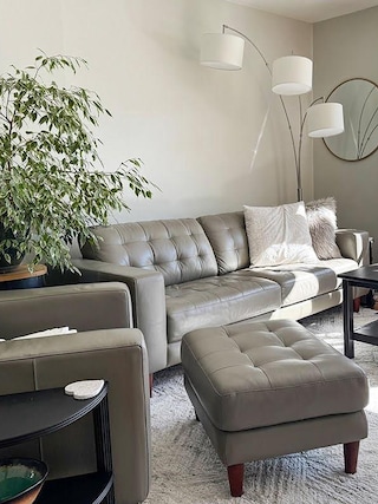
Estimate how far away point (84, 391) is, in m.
1.48
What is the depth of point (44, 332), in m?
1.93
